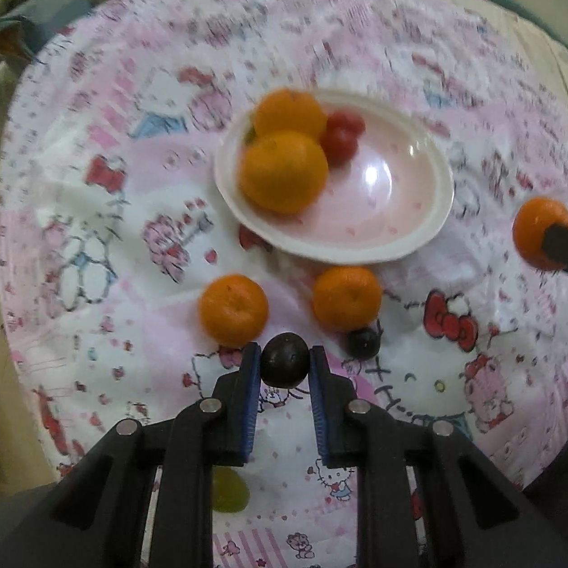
The width of the small orange is 45 millimeters.
The dark grape at x=283, y=360 lies at roughly 112 millimeters from the camera.
From the camera's viewpoint, the closer of the green grape at x=229, y=489 and the pink plate is the green grape.
